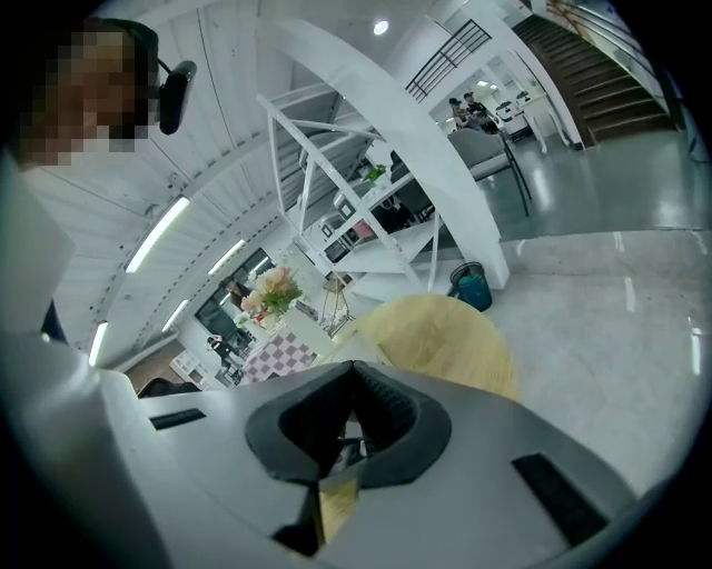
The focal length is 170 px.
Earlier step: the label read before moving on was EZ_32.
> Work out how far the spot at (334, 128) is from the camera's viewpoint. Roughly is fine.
Close to 788 millimeters.
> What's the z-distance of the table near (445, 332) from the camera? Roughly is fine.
The depth is 317 millimeters.
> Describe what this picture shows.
A fisheye view past a grey and black gripper shows a bright indoor space with a round wooden surface, flowers, a white metal frame, a staircase and a few people in the background.
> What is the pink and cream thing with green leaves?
It is a bunch of flowers.
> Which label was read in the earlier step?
The label read earlier was EZ_32.
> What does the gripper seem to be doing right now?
The gripper seems to be held up in an open indoor space without clearly working on any object yet.
